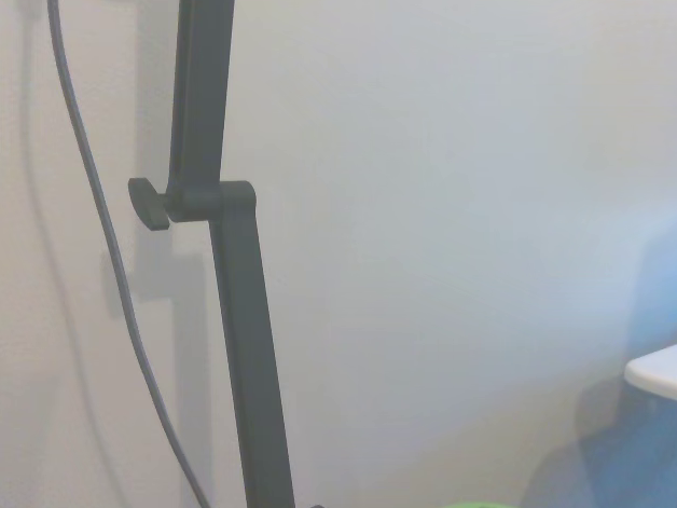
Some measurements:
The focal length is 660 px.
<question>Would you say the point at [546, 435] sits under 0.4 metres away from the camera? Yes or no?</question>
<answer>No</answer>
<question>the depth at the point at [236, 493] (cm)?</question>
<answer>51.9 centimetres or so.</answer>
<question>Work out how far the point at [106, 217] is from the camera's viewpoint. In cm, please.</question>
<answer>33.8 centimetres or so.</answer>
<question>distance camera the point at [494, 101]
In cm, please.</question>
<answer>The depth is 63.9 centimetres.</answer>
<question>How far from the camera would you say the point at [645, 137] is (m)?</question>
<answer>0.853 metres from the camera.</answer>
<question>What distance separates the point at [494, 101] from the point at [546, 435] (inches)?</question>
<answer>Close to 16.9 inches.</answer>
